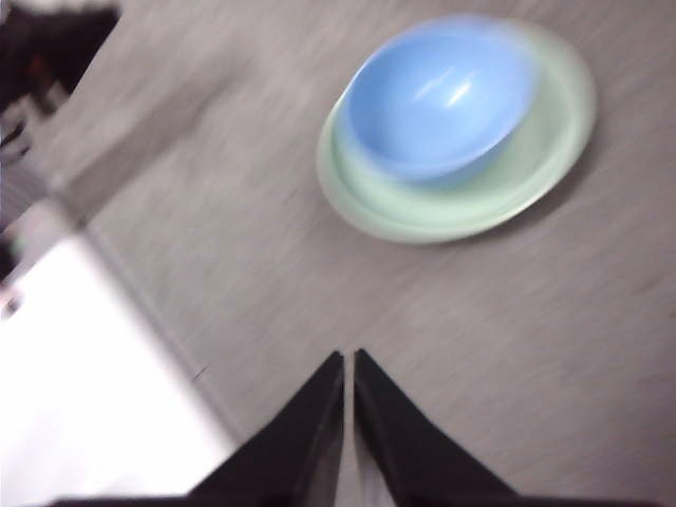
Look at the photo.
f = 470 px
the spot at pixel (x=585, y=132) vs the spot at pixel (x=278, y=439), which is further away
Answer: The spot at pixel (x=585, y=132) lies farther out.
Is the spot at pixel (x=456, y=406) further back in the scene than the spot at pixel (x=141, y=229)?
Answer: No
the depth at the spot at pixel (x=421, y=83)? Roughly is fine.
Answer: About 16 inches.
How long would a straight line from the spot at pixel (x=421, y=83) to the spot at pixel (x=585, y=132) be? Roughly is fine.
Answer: Somewhere around 5 inches.
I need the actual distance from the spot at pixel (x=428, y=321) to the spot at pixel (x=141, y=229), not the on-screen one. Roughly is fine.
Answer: Just about 11 inches.
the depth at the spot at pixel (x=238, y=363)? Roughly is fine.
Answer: I'd estimate 14 inches.
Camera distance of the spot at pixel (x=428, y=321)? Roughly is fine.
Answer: Depth: 13 inches.
